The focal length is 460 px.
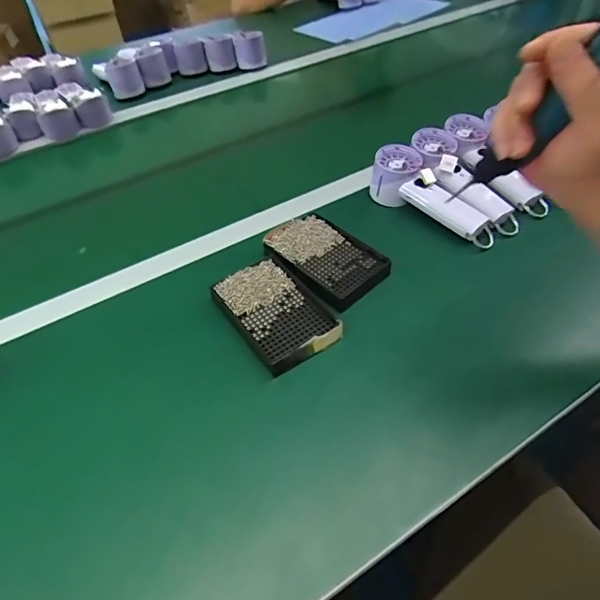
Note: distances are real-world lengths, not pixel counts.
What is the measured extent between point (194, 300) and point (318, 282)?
0.480 feet

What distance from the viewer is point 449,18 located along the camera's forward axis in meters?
1.226

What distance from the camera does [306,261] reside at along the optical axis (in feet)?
1.836

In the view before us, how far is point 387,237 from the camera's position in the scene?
1.921 ft

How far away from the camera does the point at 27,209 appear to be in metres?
0.899

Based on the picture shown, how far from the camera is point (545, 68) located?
293 millimetres

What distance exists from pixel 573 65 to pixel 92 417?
54.5 centimetres

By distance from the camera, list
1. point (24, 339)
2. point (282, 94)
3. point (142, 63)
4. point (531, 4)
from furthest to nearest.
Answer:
1. point (531, 4)
2. point (282, 94)
3. point (142, 63)
4. point (24, 339)

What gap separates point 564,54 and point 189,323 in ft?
1.387

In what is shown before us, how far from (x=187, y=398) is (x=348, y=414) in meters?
0.193

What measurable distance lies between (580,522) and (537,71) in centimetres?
46.8

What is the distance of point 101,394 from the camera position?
0.522m

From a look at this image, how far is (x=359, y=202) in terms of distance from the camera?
657 mm

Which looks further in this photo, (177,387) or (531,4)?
(531,4)

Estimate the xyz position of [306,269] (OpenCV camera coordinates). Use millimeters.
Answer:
(8, -37, 550)

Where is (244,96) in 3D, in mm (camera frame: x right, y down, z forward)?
(-132, -481, 1074)

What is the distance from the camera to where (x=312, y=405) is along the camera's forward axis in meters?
0.545

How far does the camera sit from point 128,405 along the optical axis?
1.744 feet

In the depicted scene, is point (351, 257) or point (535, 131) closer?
point (535, 131)

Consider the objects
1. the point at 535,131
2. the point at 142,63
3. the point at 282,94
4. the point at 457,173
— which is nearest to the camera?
the point at 535,131

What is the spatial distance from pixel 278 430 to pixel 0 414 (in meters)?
0.304

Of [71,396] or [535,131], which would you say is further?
[71,396]

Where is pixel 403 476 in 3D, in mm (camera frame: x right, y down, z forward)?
(124, 210, 542)
